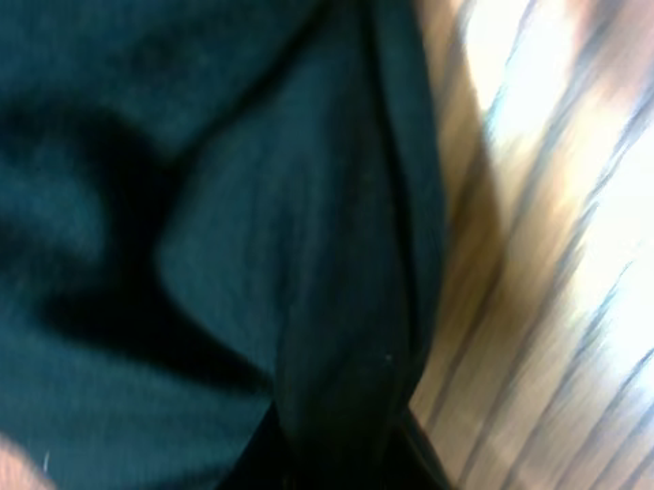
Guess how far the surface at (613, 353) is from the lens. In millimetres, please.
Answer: Roughly 84 millimetres.
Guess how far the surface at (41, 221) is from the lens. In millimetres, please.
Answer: Roughly 129 millimetres.
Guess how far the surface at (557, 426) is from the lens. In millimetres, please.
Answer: Roughly 95 millimetres.
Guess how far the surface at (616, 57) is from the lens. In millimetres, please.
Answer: Roughly 66 millimetres.
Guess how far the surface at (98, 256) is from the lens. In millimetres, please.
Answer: Roughly 127 millimetres.
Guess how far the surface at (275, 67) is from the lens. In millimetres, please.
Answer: Roughly 85 millimetres.
